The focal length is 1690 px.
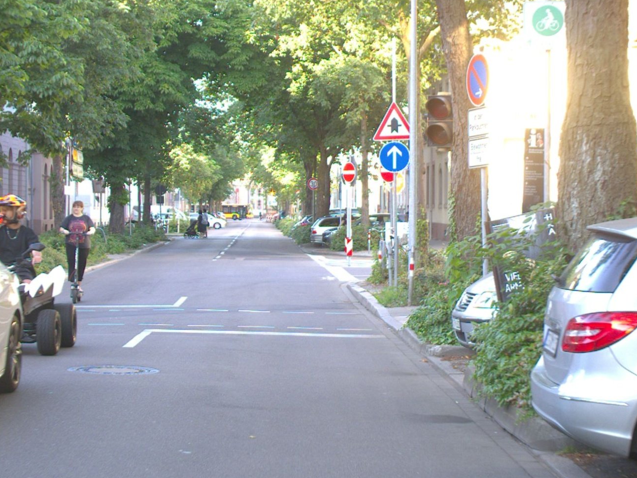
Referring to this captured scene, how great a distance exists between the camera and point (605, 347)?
29.0ft

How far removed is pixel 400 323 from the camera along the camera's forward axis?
83.2 feet

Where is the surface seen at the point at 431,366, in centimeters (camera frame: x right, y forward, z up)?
(118, 1750, -131)

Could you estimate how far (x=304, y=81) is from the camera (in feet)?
221

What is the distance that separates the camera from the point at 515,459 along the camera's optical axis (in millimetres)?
10811

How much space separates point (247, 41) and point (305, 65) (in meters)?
3.14

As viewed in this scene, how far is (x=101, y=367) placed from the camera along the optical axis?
1602 centimetres

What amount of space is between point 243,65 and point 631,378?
6333 cm

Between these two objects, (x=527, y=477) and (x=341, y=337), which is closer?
(x=527, y=477)

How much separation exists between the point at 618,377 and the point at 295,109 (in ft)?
218

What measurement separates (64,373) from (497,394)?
474 cm

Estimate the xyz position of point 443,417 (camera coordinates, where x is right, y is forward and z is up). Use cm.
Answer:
(96, 1303, -136)

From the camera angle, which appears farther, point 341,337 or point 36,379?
point 341,337

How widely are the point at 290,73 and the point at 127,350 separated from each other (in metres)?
50.0

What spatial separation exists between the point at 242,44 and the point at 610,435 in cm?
6153

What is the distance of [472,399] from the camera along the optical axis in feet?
46.8

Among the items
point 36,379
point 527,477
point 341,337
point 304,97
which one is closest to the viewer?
point 527,477

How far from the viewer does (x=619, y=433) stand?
882cm

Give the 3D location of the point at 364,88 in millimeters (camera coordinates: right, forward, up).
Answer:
(1760, 63856, 5661)

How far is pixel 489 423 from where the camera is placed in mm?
12733

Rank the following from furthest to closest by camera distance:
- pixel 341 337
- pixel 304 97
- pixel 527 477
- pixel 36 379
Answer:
1. pixel 304 97
2. pixel 341 337
3. pixel 36 379
4. pixel 527 477

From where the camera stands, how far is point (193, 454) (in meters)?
10.5
